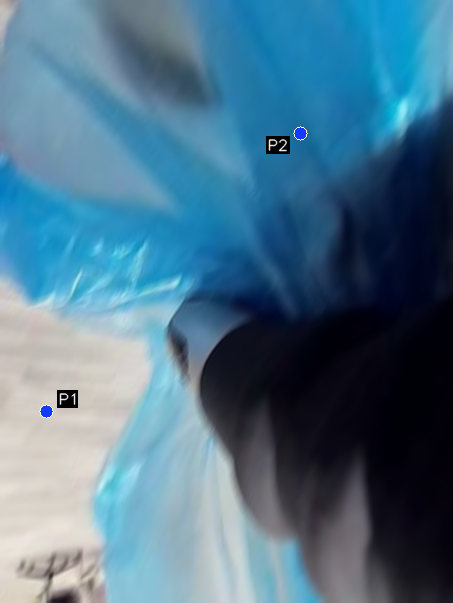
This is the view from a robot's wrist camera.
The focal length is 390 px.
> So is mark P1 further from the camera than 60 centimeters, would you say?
Yep.
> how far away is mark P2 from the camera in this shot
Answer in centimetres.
About 14.5 centimeters from the camera.
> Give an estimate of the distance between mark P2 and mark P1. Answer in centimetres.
The distance is about 133.3 centimeters.
